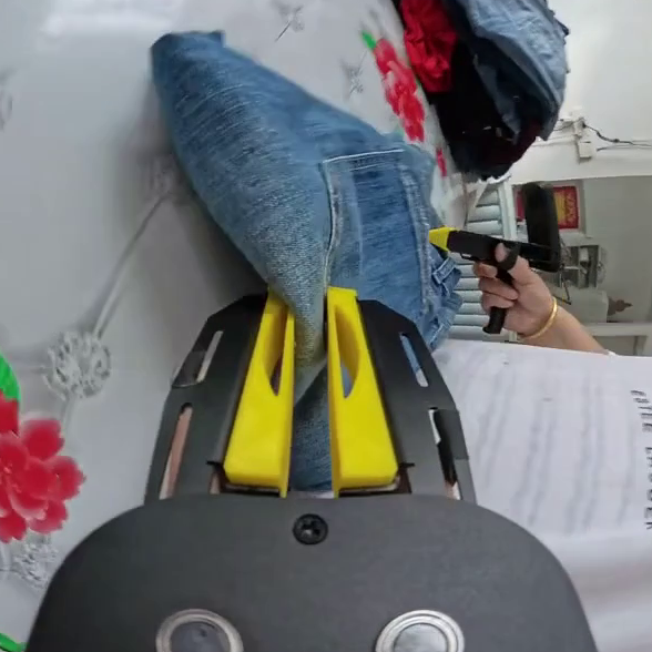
[request] For my depth test, please say which of the surface at [454, 515] and the surface at [91, 222] is the farther object.
[reply] The surface at [91, 222]
[request] For my depth test, please say which of the surface at [131, 529] and the surface at [363, 105] is the farther object.
[reply] The surface at [363, 105]
[request] For my depth test, please say which of the surface at [216, 552] and the surface at [195, 279] is the farther object.
[reply] The surface at [195, 279]
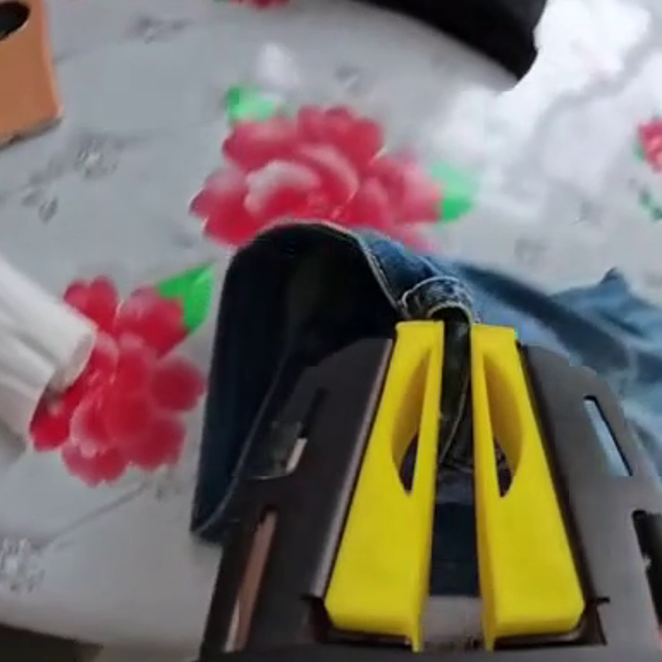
[request] For my depth test, please say which of the surface at [97, 580] and the surface at [437, 78] is the farther object.
[reply] The surface at [437, 78]
[request] For my depth test, please say which of the surface at [489, 122] and the surface at [71, 88] is the farther object.
[reply] The surface at [489, 122]
[request] For my depth test, please say which of the surface at [358, 36] and the surface at [43, 198] is the farther object.
[reply] The surface at [358, 36]
